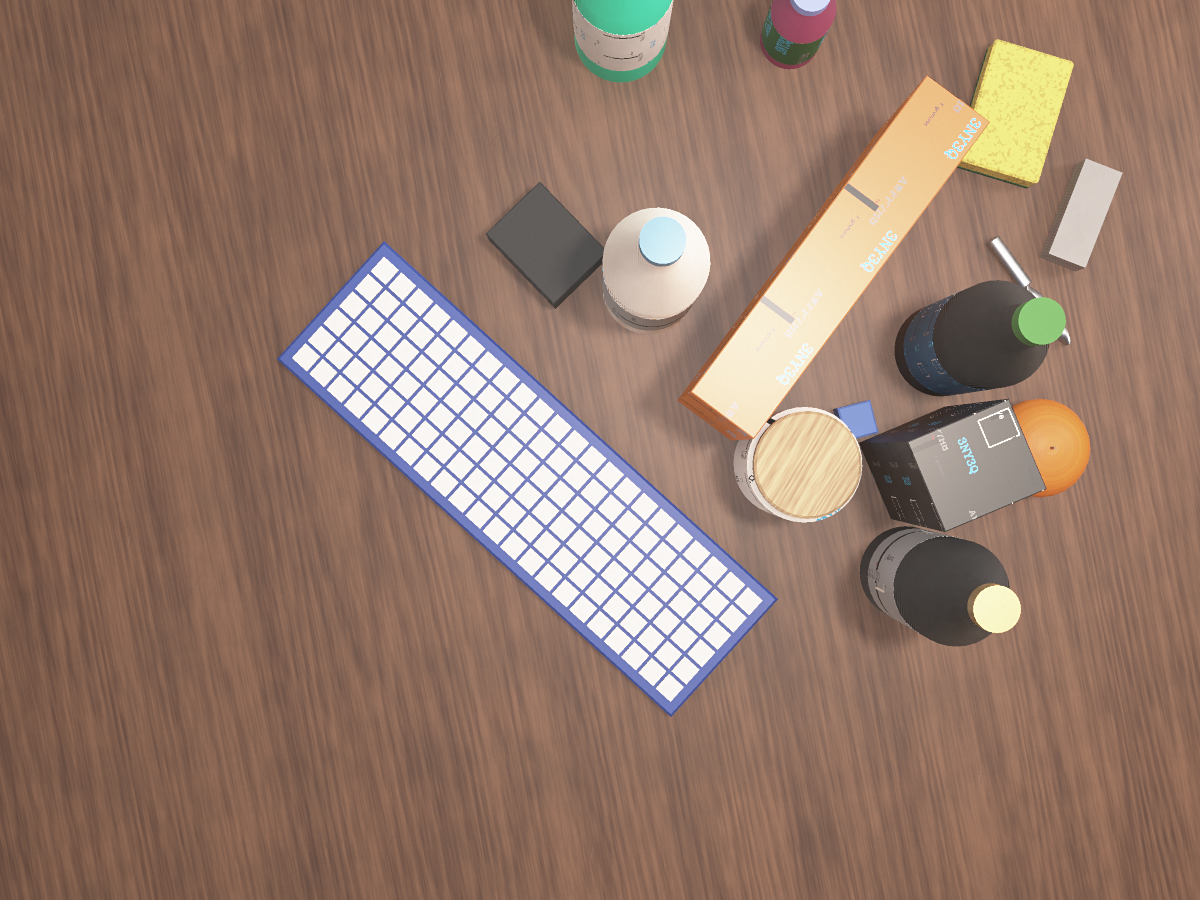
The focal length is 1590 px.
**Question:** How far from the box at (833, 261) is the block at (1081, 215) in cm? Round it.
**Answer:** approximately 29cm

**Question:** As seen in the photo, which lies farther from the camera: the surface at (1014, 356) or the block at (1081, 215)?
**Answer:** the block at (1081, 215)

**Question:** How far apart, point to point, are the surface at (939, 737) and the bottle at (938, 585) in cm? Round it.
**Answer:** approximately 27cm

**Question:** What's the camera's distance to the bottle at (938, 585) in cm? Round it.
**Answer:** approximately 109cm

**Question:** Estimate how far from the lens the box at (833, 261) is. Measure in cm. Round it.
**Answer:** approximately 111cm

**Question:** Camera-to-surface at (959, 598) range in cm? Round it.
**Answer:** approximately 105cm

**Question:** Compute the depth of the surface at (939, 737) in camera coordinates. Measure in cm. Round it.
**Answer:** approximately 131cm

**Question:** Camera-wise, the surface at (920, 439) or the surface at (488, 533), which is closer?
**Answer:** the surface at (920, 439)

